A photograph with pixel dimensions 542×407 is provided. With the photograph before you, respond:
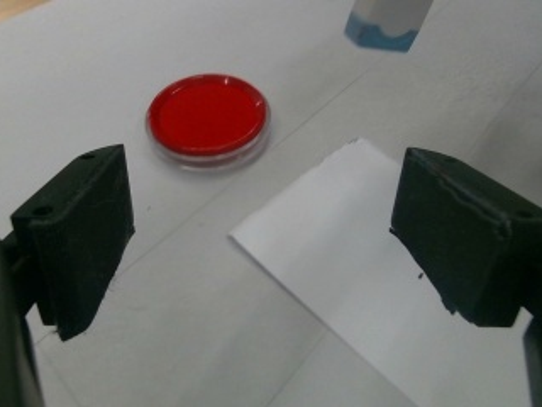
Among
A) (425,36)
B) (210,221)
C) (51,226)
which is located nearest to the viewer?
(51,226)

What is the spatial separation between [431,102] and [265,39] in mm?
139

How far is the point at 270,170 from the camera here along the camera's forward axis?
0.722 ft

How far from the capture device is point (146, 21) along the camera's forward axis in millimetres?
318

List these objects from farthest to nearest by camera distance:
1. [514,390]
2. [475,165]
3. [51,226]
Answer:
[475,165]
[514,390]
[51,226]

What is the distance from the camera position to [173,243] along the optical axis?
7.38 inches

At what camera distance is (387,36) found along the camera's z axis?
147 mm

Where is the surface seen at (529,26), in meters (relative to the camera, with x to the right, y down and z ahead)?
(0.215, -0.149, 0.327)

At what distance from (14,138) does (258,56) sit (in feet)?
0.611

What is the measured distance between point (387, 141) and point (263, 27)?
157mm

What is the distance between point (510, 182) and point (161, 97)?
0.216 m

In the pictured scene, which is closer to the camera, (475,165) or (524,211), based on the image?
(524,211)

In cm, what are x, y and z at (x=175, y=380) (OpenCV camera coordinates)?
(-4.0, 7.4, 14.9)

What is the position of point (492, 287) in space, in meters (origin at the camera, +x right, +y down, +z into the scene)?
(0.040, 0.015, 0.070)

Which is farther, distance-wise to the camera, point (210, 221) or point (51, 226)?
point (210, 221)

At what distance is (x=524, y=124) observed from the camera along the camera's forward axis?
9.93 inches

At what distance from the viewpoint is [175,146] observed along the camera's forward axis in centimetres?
21.0

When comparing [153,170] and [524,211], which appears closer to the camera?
[524,211]

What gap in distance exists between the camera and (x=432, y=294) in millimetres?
178

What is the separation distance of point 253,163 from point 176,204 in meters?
0.053

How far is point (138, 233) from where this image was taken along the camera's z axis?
19.0 cm

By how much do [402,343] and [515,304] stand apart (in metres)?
0.102

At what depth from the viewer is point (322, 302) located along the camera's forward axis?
17.3 centimetres
